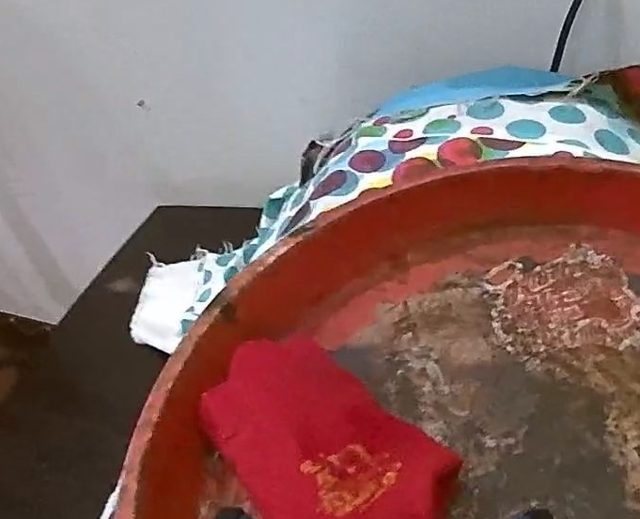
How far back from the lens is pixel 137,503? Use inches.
7
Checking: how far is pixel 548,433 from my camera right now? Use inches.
8
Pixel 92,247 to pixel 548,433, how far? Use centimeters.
84
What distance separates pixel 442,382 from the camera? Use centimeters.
24
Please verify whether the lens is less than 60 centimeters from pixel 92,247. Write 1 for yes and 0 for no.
0
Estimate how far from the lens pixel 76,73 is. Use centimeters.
65
